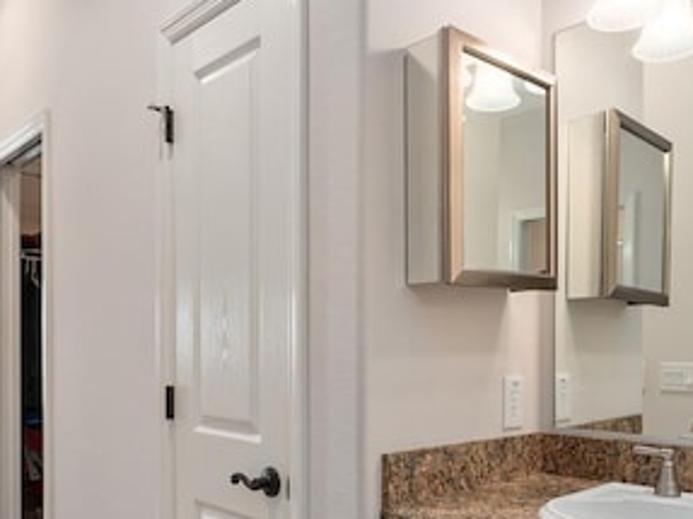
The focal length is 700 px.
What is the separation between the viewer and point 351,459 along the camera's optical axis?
137 centimetres

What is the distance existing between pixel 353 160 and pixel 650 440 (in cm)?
93

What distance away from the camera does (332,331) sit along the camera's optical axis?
1.45 m

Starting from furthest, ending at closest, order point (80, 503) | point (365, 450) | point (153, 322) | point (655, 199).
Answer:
point (80, 503) → point (153, 322) → point (655, 199) → point (365, 450)

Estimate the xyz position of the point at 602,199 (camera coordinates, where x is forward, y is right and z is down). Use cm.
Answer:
(173, 63, -14)

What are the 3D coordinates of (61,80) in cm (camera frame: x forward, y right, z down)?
(276, -106, -65)

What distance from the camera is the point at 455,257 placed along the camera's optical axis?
1404 mm

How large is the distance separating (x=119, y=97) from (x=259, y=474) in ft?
4.48

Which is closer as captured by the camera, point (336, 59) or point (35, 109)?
point (336, 59)

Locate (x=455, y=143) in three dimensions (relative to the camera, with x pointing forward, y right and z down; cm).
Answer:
(144, 22, -22)

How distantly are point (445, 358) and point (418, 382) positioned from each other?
104 millimetres

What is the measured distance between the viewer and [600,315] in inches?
68.3

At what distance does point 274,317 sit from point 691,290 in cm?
96

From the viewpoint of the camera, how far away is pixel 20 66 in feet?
10.3

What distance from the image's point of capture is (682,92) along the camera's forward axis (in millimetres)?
1629

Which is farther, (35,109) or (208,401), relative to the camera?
(35,109)

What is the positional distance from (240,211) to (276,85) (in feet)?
1.01

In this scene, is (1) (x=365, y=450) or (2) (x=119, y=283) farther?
(2) (x=119, y=283)

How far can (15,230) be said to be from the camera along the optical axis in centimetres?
339

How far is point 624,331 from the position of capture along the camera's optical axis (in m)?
1.68

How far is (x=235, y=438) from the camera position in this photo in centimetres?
168

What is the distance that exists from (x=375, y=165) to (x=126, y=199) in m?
1.10

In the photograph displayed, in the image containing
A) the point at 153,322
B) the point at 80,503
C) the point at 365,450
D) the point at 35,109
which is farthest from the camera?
the point at 35,109
